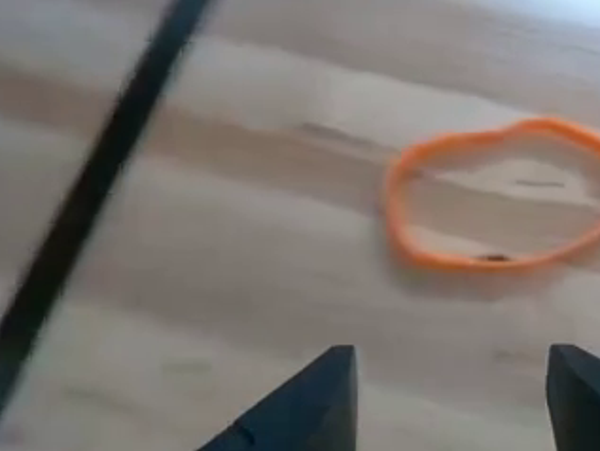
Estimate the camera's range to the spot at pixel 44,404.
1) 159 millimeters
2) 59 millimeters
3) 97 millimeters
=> 1)
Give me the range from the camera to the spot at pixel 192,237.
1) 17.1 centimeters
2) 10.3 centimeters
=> 1)
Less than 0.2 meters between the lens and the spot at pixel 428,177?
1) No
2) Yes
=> 2)
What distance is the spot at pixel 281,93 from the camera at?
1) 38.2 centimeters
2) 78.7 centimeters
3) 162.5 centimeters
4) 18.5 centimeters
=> 4)
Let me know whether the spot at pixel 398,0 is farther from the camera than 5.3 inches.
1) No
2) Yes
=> 2)
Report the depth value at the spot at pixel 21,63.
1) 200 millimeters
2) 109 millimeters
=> 1)
